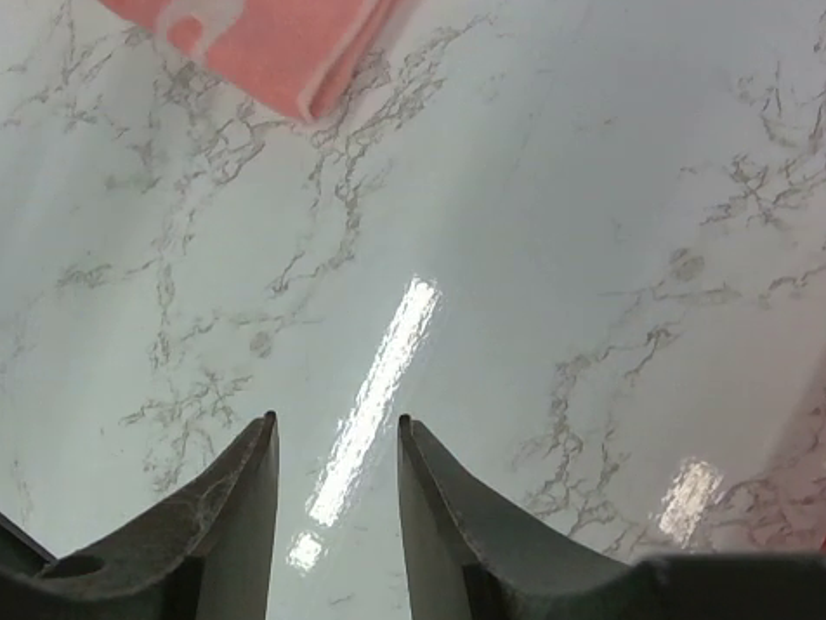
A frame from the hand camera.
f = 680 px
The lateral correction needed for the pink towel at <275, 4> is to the left.
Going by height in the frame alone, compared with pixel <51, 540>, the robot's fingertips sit higher.
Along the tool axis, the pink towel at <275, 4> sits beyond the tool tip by 25.4 cm.
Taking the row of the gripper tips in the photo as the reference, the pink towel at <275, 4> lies above it.
